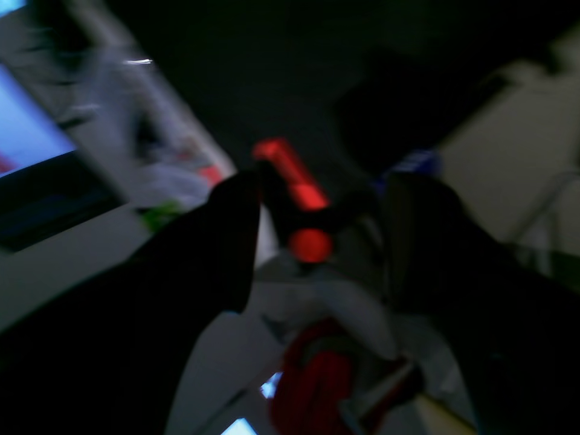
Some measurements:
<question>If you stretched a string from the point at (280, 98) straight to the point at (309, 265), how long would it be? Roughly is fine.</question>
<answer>approximately 0.11 metres</answer>
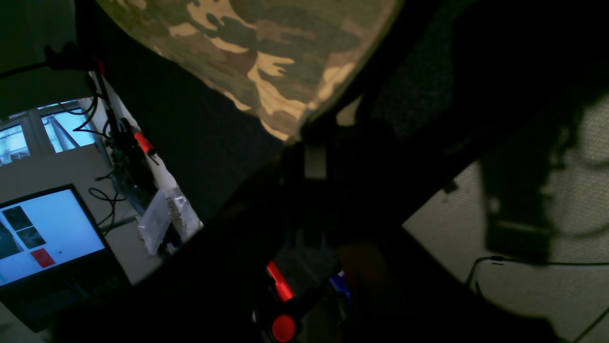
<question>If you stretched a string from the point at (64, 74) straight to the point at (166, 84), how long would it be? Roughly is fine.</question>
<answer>approximately 0.55 metres</answer>
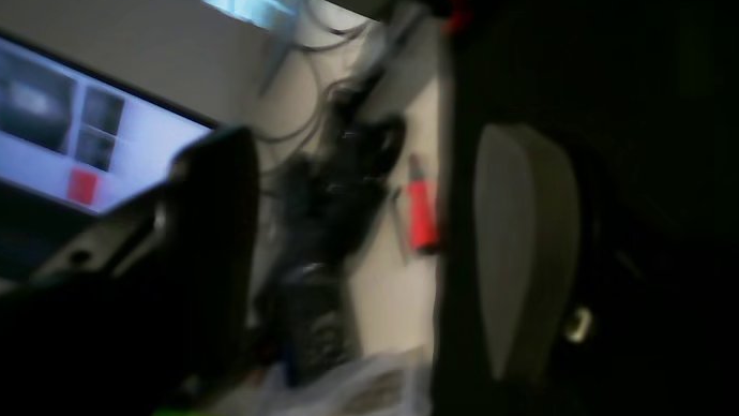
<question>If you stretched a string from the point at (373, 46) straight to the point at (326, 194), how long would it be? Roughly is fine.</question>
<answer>approximately 0.24 metres</answer>
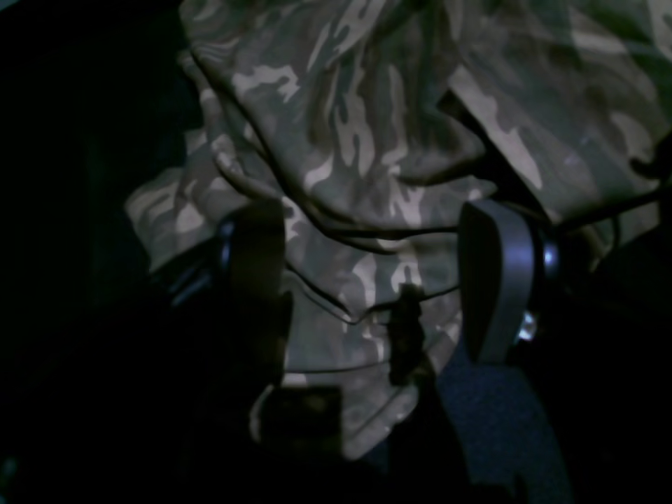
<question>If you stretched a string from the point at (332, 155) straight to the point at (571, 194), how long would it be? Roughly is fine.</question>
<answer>approximately 0.12 metres</answer>
